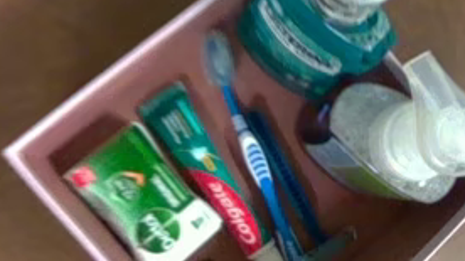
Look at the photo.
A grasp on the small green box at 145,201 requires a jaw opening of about 5.2 cm.
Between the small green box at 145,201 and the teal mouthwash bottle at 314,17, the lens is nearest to the teal mouthwash bottle.
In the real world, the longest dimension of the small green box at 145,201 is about 9.1 cm.
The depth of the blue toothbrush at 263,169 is 37.9 cm.
